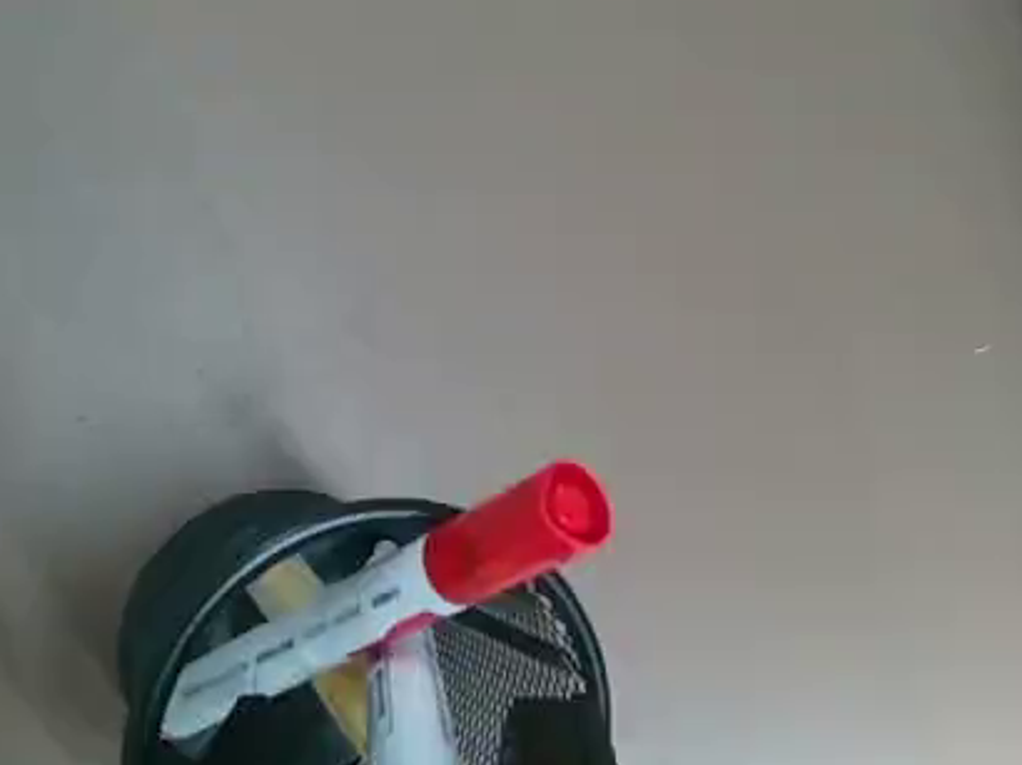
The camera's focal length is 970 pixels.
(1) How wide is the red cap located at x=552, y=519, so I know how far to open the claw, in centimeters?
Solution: 1.4 centimeters.
